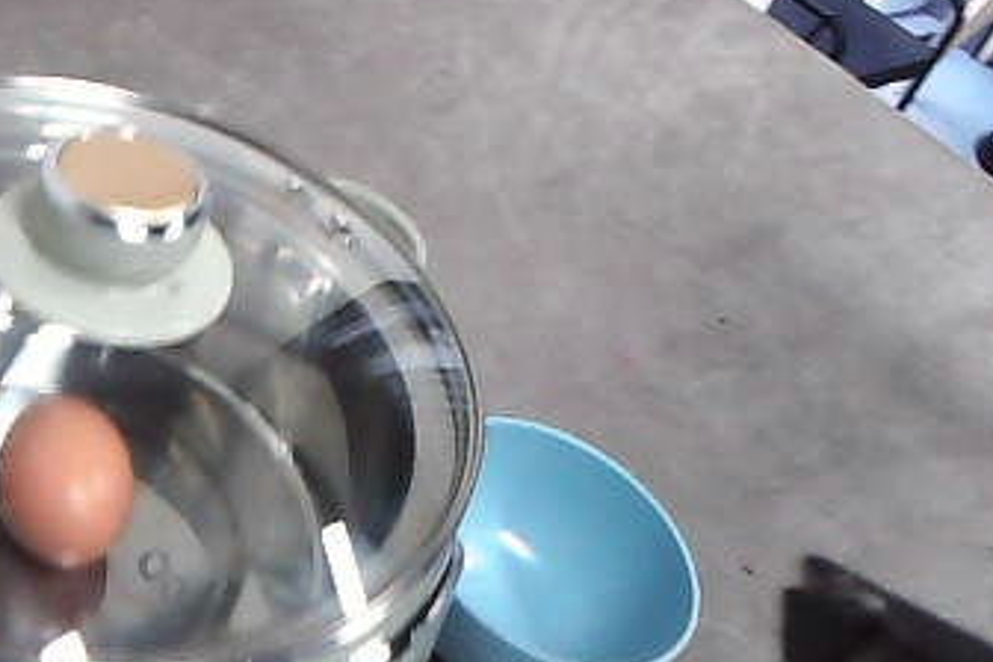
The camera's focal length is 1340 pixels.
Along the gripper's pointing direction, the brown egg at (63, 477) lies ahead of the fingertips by 255 mm.
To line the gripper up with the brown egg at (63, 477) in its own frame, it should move 86 mm to the left and 113 mm down.
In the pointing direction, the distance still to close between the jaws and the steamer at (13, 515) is 253 mm.
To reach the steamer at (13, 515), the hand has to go left.
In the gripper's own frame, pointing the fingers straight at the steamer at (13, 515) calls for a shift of 102 mm to the left and 125 mm down.
